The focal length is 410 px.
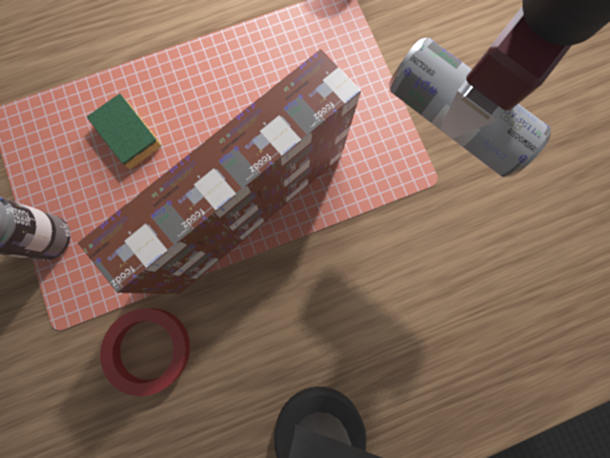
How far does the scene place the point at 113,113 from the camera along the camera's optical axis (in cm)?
55.9

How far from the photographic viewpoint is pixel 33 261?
0.55m

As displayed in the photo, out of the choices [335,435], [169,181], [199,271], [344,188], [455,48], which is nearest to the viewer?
[169,181]

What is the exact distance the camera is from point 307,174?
0.51 metres

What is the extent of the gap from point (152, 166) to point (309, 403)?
0.38 metres

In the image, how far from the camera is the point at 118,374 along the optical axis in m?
0.51

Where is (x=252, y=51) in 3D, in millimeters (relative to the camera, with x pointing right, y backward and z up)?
(-78, -606, 262)

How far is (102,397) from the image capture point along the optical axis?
1.731ft

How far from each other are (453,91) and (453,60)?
27mm

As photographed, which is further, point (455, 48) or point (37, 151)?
point (455, 48)

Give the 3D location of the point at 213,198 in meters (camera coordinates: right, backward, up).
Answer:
(-0.083, -0.373, 0.027)

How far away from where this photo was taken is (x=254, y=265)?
21.96 inches

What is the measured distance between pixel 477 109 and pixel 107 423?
550 mm

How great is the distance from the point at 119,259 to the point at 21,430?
13.35 inches

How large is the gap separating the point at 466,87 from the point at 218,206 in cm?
22.3

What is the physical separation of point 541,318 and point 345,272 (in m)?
0.27

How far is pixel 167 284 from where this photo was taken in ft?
1.51

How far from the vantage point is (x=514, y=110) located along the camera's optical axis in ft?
1.09

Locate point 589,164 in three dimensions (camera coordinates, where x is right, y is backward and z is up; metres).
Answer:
(0.407, -0.588, 0.092)

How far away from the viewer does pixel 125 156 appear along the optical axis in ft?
1.80

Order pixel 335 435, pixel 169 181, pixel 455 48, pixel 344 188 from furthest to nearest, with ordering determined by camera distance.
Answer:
pixel 455 48
pixel 344 188
pixel 335 435
pixel 169 181

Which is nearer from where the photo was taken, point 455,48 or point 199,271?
point 199,271
